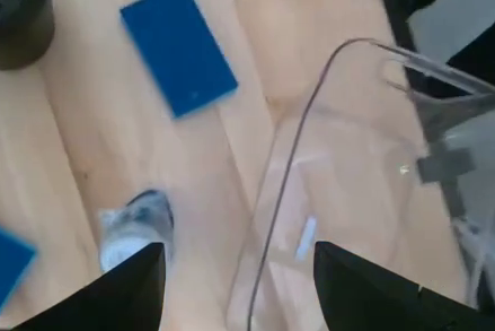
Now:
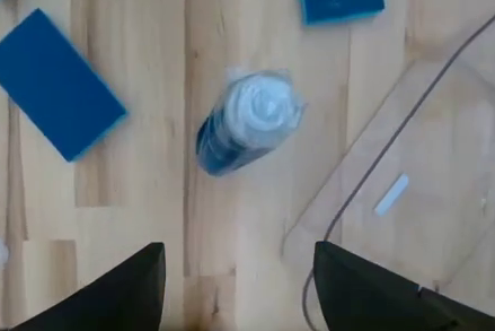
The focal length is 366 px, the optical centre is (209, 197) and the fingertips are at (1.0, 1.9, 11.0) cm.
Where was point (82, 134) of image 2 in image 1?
out of view
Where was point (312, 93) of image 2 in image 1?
[204, 174]
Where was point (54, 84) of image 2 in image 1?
out of view
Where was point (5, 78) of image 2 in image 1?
out of view
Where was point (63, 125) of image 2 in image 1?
out of view
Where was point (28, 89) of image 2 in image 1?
out of view
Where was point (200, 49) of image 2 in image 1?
[88, 169]
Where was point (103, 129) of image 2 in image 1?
[17, 276]
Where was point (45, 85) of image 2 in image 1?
out of view
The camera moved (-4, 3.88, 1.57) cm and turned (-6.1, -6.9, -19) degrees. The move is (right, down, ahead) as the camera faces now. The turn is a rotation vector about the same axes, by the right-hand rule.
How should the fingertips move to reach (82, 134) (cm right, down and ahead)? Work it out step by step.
Same point in image 1: out of view, so can't triangulate
Depth ≈ 29.1 cm
Right of the camera = (x - centre x) * depth / focal length = (82 - 209) * 29.1 / 366 = -10.1 cm
Down from the camera = (y - centre y) * depth / focal length = (134 - 197) * 29.1 / 366 = -5.0 cm
Offset = (right, down, depth) - fingertips = (-10.1, -5.0, 29.1) - (1.0, 1.9, 11.0) = (-11.1, -6.9, 18.1) cm
Between the fingers? no
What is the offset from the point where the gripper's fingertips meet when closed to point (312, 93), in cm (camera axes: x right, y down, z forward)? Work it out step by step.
Same point in image 1: (204, 174)
Lens distortion: small
Without the rotation = (204, 174) rotated by (6.1, 6.9, 19) degrees = (262, 142)
Disparity in x = 262 - 312 = -50 px
Pixels from centre = 262 - 209 = 53 px
Depth = (focal length * move right - pixels from centre * move ahead) / disparity = (366 * (-4) - 53 * 1.57) / (-50) = (-1464 - 83.21) / (-50) = -1547.21 / (-50) = 30.9 cm
Right of the camera = (x - centre x) * depth / focal length = (312 - 209) * 30.9 / 366 = 8.7 cm
Down from the camera = (y - centre y) * depth / focal length = (93 - 197) * 30.9 / 366 = -8.8 cm
Offset = (right, down, depth) - fingertips = (8.7, -8.8, 30.9) - (1.0, 1.9, 11.0) = (7.7, -10.7, 19.9) cm
Between the fingers? no
